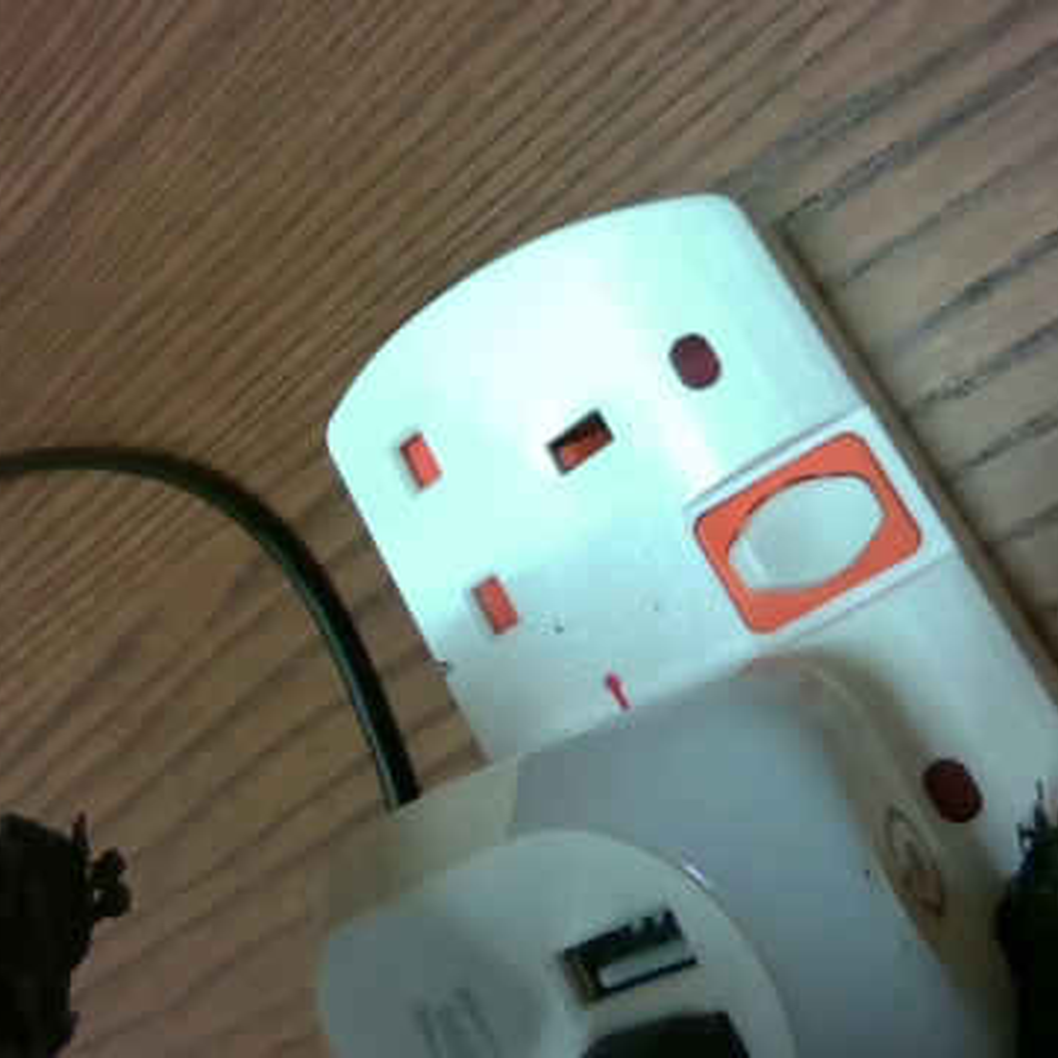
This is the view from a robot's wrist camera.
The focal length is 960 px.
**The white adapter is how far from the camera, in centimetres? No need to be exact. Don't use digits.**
Eight centimetres.

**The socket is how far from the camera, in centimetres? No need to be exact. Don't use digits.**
Twelve centimetres.

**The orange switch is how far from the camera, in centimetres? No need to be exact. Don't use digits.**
Eleven centimetres.

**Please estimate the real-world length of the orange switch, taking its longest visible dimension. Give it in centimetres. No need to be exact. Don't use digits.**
Two centimetres.

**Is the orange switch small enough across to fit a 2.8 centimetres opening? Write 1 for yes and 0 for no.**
1

